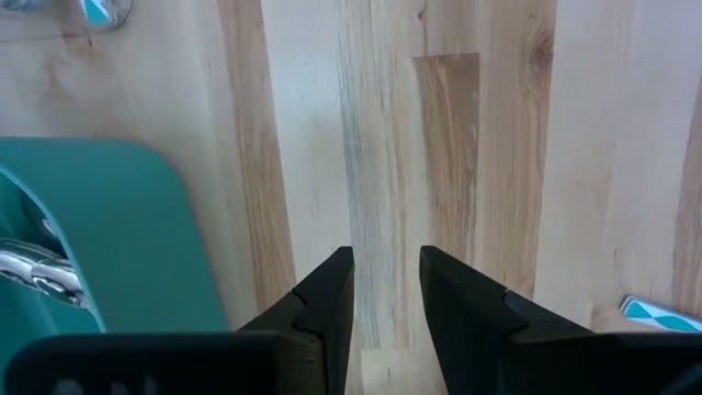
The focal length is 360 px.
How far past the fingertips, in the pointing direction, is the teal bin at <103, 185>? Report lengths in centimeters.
Around 6.1 centimeters.

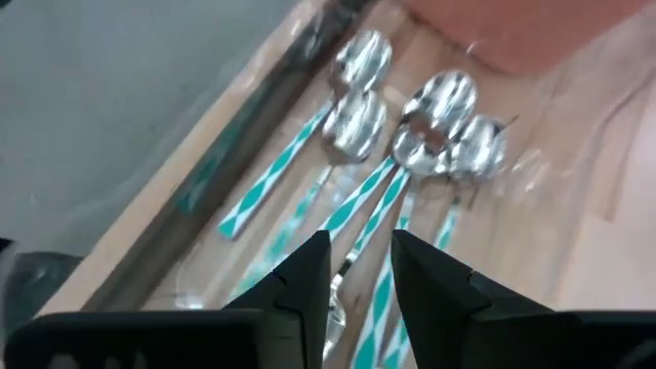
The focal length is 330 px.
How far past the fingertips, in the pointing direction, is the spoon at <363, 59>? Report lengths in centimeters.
Around 16.1 centimeters.

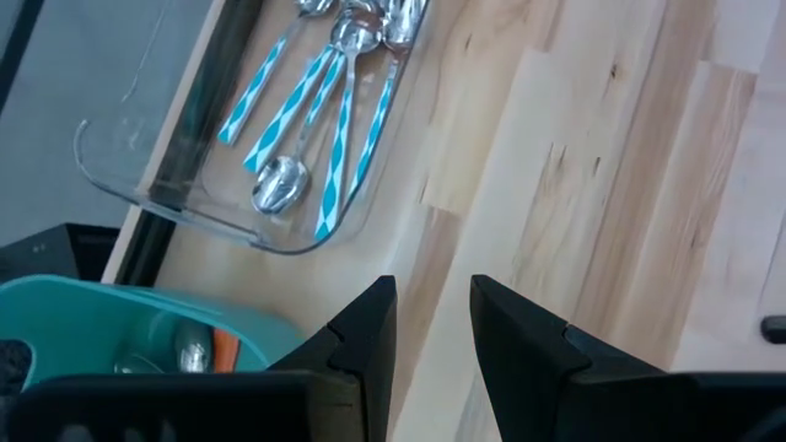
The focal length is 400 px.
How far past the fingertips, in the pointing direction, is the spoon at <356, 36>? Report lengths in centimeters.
Around 25.2 centimeters.

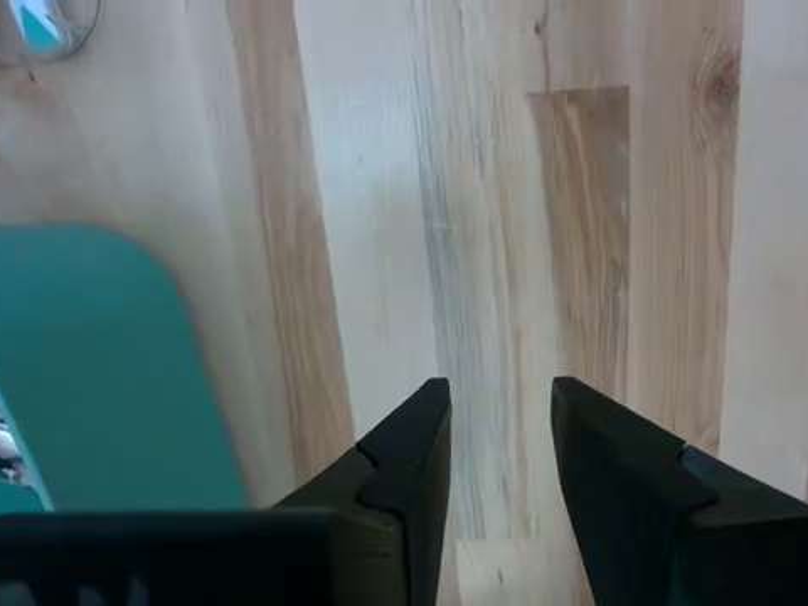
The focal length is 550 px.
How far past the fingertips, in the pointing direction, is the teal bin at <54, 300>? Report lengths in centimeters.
Around 5.8 centimeters.

